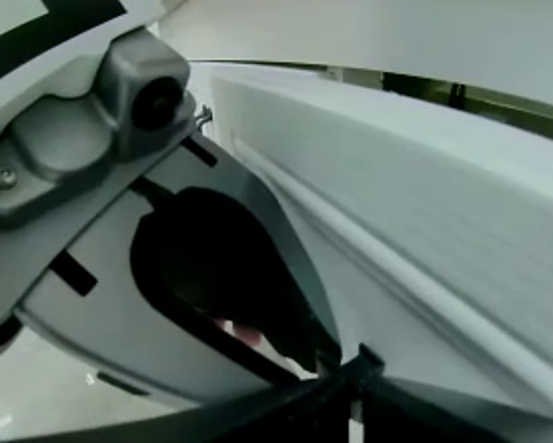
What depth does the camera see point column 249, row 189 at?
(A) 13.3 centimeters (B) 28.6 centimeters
A
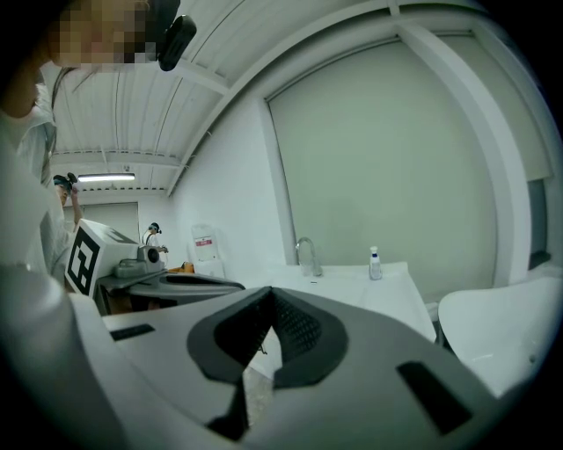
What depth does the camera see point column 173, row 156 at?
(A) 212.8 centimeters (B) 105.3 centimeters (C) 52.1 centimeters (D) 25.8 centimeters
A
